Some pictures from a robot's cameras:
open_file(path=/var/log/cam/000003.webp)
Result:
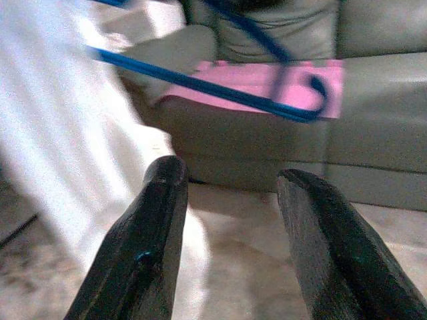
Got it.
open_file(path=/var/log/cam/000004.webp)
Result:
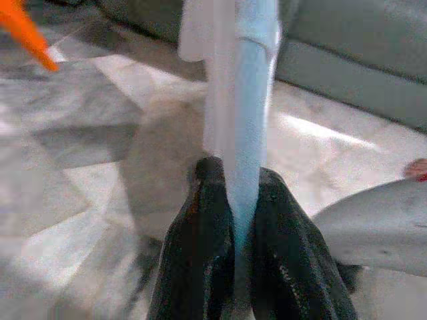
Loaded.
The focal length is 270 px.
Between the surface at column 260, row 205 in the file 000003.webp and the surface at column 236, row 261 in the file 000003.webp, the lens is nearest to the surface at column 236, row 261 in the file 000003.webp.
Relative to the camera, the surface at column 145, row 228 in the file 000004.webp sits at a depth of 679 mm.
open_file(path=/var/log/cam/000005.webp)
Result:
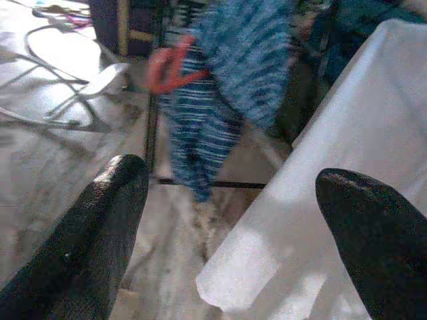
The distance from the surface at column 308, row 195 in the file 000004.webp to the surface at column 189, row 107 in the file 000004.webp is 462 mm.
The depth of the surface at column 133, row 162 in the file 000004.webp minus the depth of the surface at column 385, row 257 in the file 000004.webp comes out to 520 mm.
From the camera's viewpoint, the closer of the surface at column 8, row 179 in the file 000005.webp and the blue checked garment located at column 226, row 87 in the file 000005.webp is the blue checked garment located at column 226, row 87 in the file 000005.webp.
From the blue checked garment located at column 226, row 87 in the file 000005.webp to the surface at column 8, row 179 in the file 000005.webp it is 846 mm.
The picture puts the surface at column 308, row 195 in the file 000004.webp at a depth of 787 mm.
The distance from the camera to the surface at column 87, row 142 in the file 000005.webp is 1000 mm.
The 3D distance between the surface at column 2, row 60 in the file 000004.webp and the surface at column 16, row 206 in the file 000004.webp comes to 538 mm.
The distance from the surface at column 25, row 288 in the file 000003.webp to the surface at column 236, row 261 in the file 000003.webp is 690 mm.
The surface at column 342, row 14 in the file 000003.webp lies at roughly 979 mm from the camera.
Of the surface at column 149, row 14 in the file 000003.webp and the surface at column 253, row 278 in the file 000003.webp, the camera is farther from the surface at column 149, row 14 in the file 000003.webp.
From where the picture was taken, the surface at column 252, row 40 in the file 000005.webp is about 286 mm away.
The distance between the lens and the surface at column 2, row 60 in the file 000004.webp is 884 mm.
